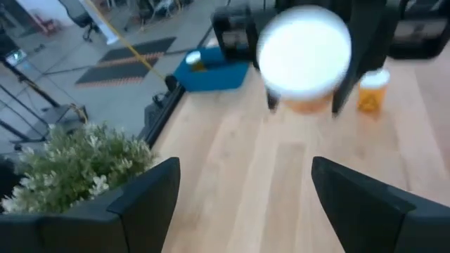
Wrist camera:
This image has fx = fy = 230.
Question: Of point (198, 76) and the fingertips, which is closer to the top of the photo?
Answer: point (198, 76)

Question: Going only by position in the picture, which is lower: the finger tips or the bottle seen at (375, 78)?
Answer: the finger tips

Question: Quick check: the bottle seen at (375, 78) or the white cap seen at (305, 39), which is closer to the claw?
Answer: the white cap

